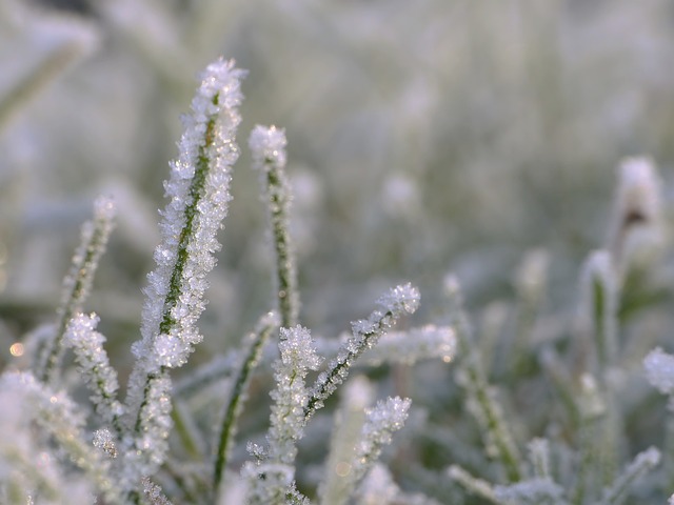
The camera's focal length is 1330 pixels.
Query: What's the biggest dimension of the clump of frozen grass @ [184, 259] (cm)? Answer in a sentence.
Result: Judging from the image, the clump of frozen grass @ [184, 259] is about 4.9 cm long.
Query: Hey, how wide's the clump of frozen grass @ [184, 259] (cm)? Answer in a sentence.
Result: From the image, the width of the clump of frozen grass @ [184, 259] is estimated at 0.7 cm.
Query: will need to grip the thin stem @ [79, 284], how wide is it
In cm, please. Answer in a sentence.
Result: The breadth of the thin stem @ [79, 284] is about 0.3 cm.
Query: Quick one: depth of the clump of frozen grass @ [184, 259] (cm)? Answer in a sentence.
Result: The camera sees the clump of frozen grass @ [184, 259] at a depth of 15.3 cm.
